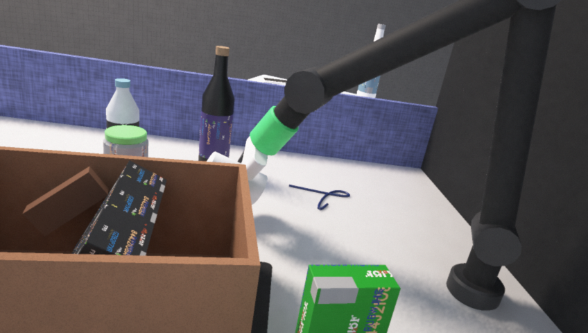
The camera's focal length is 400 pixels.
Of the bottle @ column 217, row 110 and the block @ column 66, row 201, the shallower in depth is the block.
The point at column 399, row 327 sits 598 mm from the camera.
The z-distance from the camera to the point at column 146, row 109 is 1147 mm.
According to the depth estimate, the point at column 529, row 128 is 574 mm from the camera.
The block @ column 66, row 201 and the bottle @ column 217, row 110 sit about 442 mm from each other.
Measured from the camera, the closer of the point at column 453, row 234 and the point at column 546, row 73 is the point at column 546, row 73.
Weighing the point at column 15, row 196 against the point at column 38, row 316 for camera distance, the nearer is the point at column 38, row 316.
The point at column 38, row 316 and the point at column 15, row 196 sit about 277 mm from each other.
